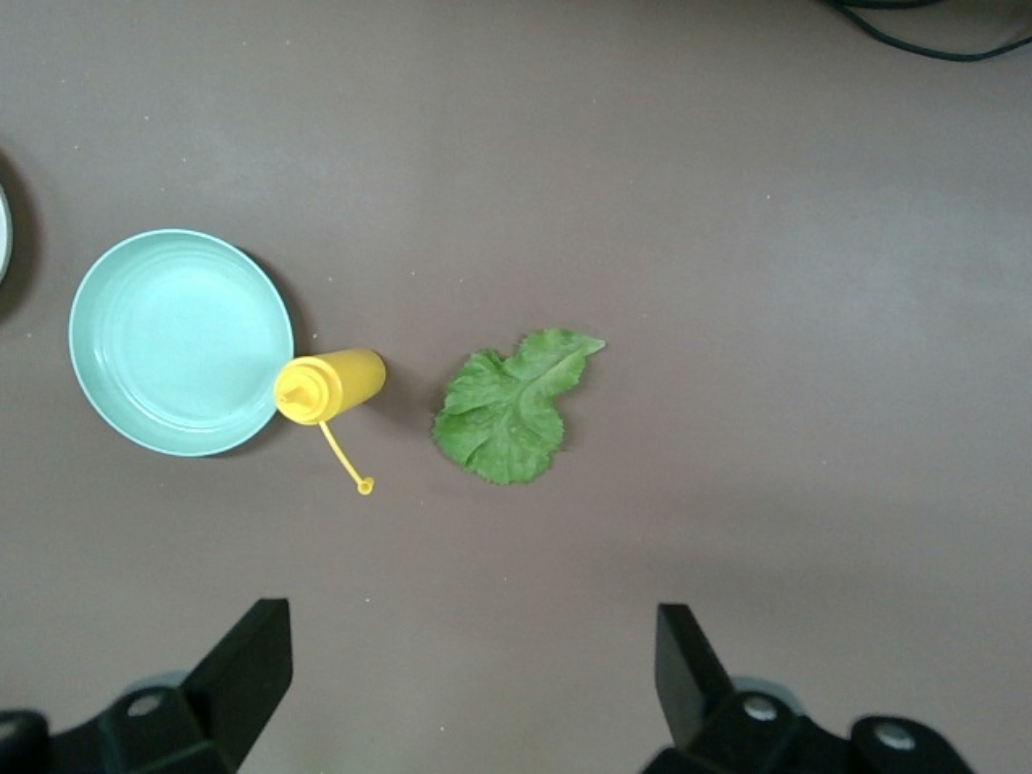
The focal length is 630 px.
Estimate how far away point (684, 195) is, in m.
0.540
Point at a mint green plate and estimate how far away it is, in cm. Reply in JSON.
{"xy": [181, 339], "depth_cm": 56.0}
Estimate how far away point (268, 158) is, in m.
0.543
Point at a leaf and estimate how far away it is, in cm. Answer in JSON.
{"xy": [500, 423], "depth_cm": 55.9}
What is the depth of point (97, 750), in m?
0.097
